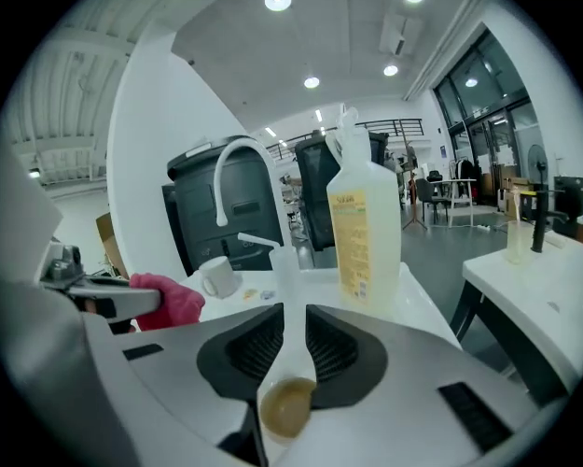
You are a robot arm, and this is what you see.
Report the depth value at pixel (191, 134). No need to be exact.
Answer:
155 centimeters
depth from camera for pixel (308, 288)
No need to be exact.
Answer:
31 centimeters
Pixel (324, 142): less than 100 centimeters from camera?
Answer:
yes
Could you figure out which of pixel (237, 138) and pixel (400, 318) is farther away?
Answer:
pixel (237, 138)
Distance of pixel (326, 314) from the lens? No need to be exact.
Answer:
9 centimeters
